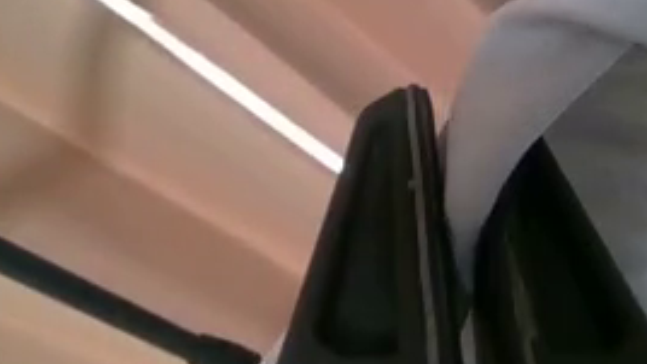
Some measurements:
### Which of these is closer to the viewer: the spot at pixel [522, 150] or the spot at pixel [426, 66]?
The spot at pixel [522, 150].

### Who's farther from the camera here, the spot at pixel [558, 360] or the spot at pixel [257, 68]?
The spot at pixel [257, 68].

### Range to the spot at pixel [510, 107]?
4 inches.

